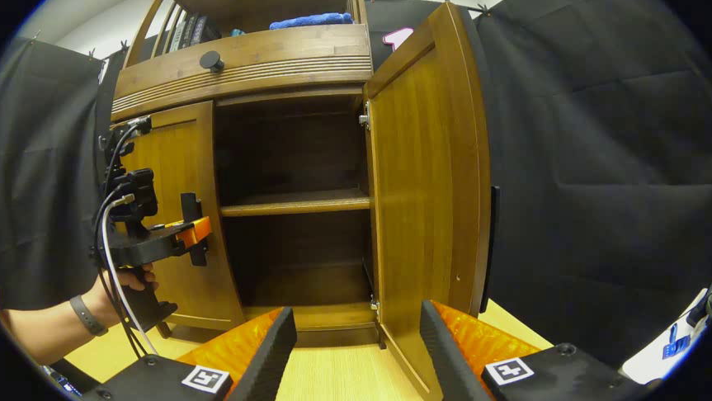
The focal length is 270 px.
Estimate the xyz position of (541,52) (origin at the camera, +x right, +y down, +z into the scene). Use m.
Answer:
(0.720, -0.638, 0.664)

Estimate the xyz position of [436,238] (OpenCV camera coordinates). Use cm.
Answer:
(7.2, 3.9, 22.4)

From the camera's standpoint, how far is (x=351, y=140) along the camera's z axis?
31.53 inches

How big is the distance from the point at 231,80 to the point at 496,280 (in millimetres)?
1205

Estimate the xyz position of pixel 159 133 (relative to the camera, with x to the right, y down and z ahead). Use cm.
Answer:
(-37.2, -14.4, 38.4)

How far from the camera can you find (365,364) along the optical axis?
1.524 ft

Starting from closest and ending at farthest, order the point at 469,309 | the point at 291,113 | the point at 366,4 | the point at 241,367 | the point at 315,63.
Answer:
the point at 241,367 < the point at 469,309 < the point at 315,63 < the point at 291,113 < the point at 366,4

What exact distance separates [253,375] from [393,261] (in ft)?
1.020

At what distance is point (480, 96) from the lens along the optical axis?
148 millimetres

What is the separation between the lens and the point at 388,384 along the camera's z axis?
39.0 centimetres

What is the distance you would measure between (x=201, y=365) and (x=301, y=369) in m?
0.504

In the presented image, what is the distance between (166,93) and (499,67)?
1163 mm

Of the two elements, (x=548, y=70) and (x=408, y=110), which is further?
(x=548, y=70)

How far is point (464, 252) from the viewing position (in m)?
0.176

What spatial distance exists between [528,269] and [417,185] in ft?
3.032

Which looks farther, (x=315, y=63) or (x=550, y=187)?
(x=550, y=187)

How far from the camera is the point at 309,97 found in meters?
0.439

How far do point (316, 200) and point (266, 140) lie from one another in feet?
1.275

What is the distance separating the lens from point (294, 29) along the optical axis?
39.1 centimetres

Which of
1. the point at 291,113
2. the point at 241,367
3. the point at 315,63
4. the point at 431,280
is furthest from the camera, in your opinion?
the point at 291,113

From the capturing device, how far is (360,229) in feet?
2.752

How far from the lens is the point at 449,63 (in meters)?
0.160

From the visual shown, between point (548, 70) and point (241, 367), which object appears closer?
point (241, 367)
